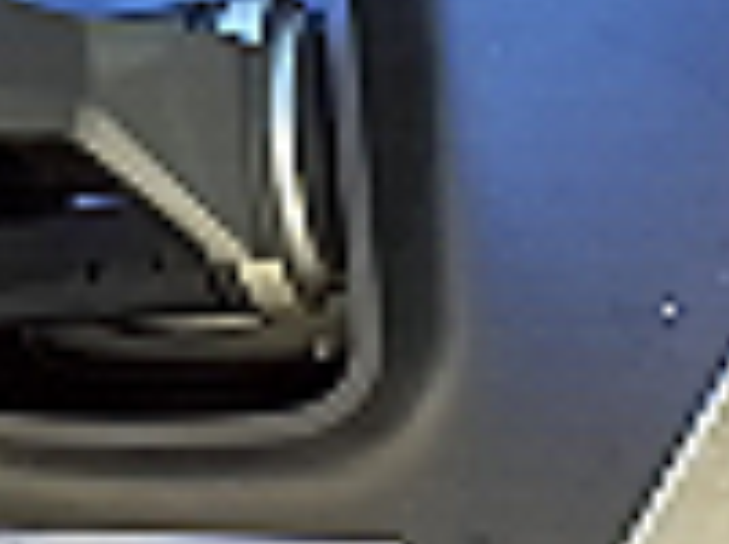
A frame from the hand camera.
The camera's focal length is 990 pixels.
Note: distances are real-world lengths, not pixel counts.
Operator: How far from the spot at pixel (212,527) is the spot at pixel (484,397)?
Robot: The direct distance between the spot at pixel (484,397) and the spot at pixel (212,527) works out to 0.126 m.
Operator: Find the depth of the spot at pixel (647,27).
Robot: Relative to the camera, the spot at pixel (647,27) sits at a depth of 0.368 m.
Operator: What's the additional depth of the spot at pixel (582,16) compared with the spot at pixel (277,168)?
Robot: From the viewpoint, the spot at pixel (582,16) is farther than the spot at pixel (277,168) by approximately 0.057 m.
Operator: What's the depth to the spot at pixel (212,527)?
Robot: Relative to the camera, the spot at pixel (212,527) sits at a depth of 0.407 m.
Operator: What depth would a depth sensor at the camera report for the spot at pixel (484,397)?
Robot: The camera is separated from the spot at pixel (484,397) by 0.378 m.
Operator: i need the depth for the spot at pixel (331,92)
Robot: The spot at pixel (331,92) lies at roughly 0.352 m from the camera.
